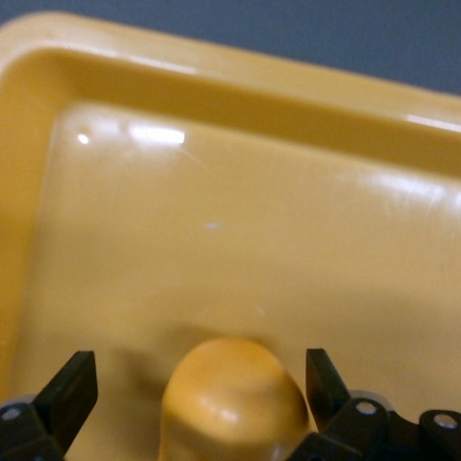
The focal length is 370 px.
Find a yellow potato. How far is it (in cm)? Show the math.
Location: (232, 400)
Edge pixels: (162, 399), (303, 399)
Size in pixels = 303 - 162 = 141 px
Real size ≈ 5.4 cm
Distance from the camera = focal length · real size / size in pixels = 370 · 5.4 / 141 = 14.2 cm
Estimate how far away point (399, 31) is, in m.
0.17
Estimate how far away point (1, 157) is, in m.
0.15
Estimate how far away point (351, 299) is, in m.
0.17
